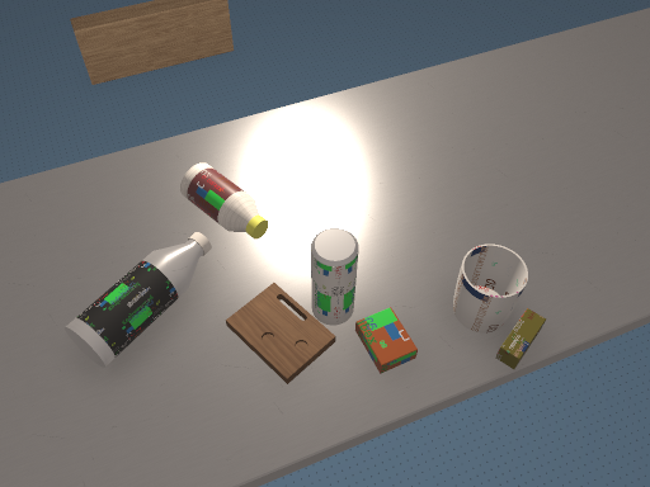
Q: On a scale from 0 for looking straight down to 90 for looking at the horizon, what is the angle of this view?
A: Approx. 38°.
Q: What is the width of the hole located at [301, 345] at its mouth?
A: Approx. 1.5 centimeters.
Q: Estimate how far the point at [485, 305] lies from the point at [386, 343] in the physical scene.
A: Approx. 12.3 centimeters.
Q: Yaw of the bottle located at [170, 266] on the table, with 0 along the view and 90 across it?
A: Approx. 36°.
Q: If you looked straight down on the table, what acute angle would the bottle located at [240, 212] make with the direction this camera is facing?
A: Approx. 48°.
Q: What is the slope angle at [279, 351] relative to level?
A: Approx. 0°.
